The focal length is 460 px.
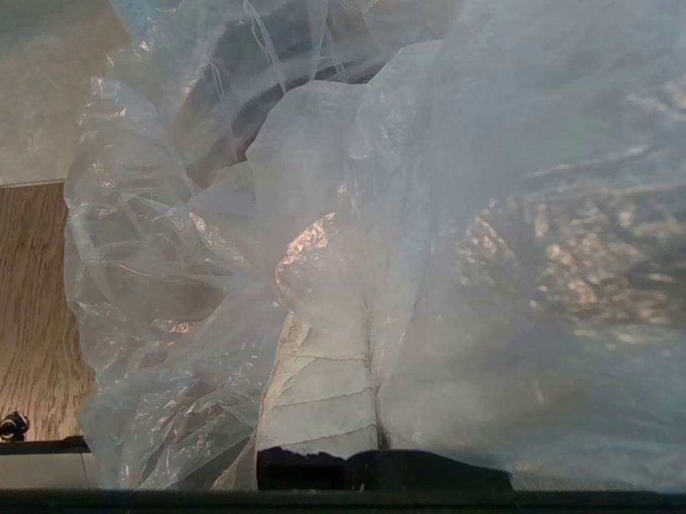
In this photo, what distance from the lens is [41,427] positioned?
648 mm

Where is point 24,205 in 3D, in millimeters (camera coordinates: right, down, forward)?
(-556, -91, 767)

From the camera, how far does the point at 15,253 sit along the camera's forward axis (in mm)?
737

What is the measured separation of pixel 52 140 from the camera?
81.2 cm

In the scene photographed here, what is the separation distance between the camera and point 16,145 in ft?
2.649

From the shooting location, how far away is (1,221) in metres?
0.756

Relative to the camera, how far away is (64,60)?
0.876m

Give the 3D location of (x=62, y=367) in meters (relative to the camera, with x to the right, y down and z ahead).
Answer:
(-0.429, 0.169, 0.676)

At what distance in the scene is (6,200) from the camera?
0.770 m

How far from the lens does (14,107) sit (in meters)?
0.836
